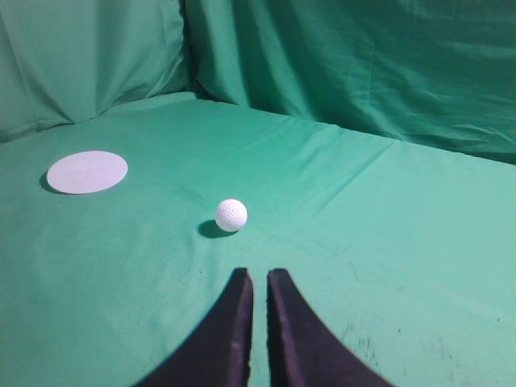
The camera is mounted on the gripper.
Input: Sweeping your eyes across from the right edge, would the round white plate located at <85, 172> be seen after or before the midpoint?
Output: after
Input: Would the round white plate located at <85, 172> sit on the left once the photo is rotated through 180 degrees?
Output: no
